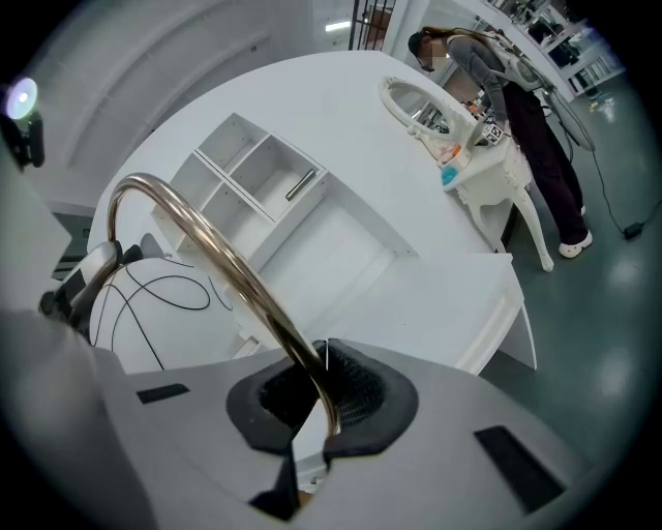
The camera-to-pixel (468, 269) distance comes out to 361 mm.
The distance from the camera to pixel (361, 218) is 752 mm.
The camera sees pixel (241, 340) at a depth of 592 mm.
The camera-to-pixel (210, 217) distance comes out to 625 mm.
